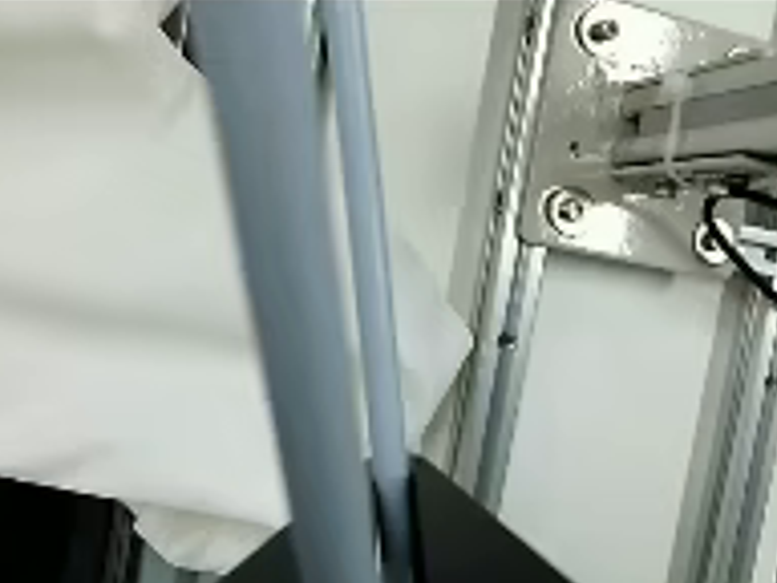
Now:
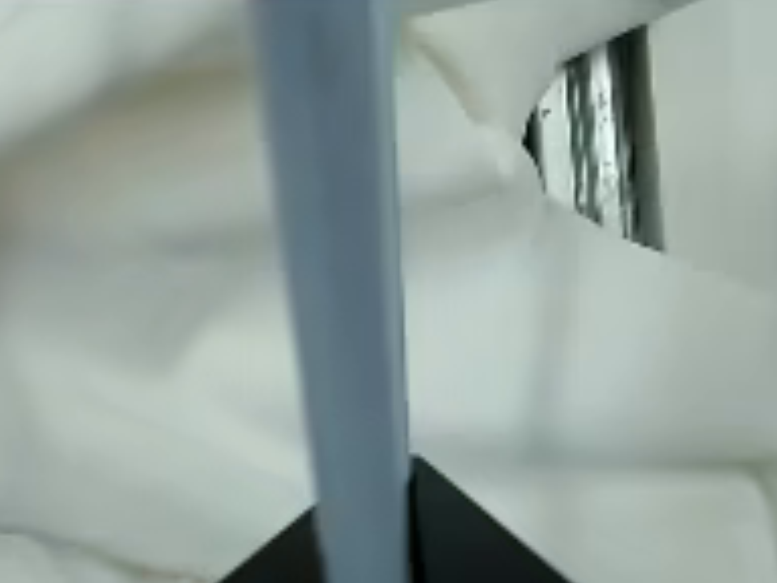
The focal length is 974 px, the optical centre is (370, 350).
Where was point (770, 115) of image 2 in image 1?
[461, 38]
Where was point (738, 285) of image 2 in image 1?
[383, 186]
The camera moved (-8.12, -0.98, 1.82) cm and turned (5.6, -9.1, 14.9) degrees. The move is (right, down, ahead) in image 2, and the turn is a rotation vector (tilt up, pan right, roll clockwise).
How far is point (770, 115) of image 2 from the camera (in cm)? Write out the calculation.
Same point in image 1: (461, 38)
Lens distortion: small
Without the rotation = (461, 38) rotated by (-5.6, 9.1, -14.9) degrees = (543, 101)
Disparity in x = 543 - 770 = -227 px
Pixels from centre = 543 - 370 = 173 px
Depth = (focal length · move right - pixels from centre · move ahead) / disparity = (974 · (-8.12) - 173 · 1.82) / (-227) = (-7908.88 - 314.86) / (-227) = -8223.74 / (-227) = 36.2 cm
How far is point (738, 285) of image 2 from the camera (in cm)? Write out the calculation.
Same point in image 1: (383, 186)
Lens distortion: small
Without the rotation = (383, 186) rotated by (-5.6, 9.1, -14.9) degrees = (506, 263)
Disparity in x = 506 - 738 = -232 px
Pixels from centre = 506 - 370 = 136 px
Depth = (focal length · move right - pixels from centre · move ahead) / disparity = (974 · (-8.12) - 136 · 1.82) / (-232) = (-7908.88 - 247.52) / (-232) = -8156.4 / (-232) = 35.2 cm
